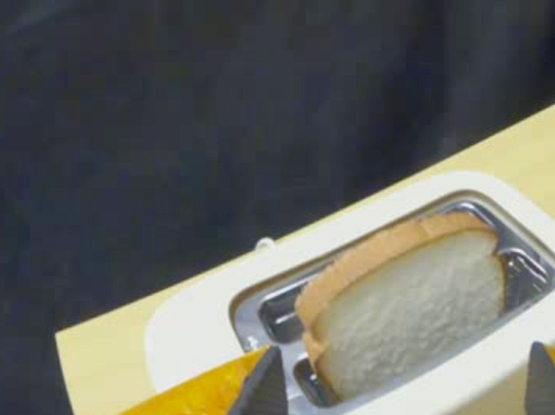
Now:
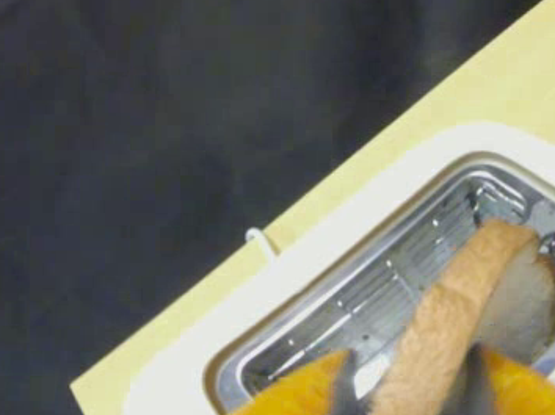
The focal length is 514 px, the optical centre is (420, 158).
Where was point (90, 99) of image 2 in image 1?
[147, 100]
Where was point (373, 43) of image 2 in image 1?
[399, 111]
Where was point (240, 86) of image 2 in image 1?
[277, 123]
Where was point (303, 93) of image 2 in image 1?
[328, 141]
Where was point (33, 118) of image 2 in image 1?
[92, 101]
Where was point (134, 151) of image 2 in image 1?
[168, 155]
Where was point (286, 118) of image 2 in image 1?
[307, 159]
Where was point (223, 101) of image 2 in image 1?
[259, 131]
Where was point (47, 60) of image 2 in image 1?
[122, 56]
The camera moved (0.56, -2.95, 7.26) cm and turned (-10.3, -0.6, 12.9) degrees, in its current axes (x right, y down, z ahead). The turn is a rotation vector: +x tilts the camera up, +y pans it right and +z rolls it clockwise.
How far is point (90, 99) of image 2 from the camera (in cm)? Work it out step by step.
Match in image 1: (147, 100)
Lens distortion: too large to triangulate
Depth ≈ 41.8 cm
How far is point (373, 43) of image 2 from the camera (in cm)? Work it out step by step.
Match in image 1: (399, 111)
Lens distortion: too large to triangulate
Depth ≈ 58.1 cm
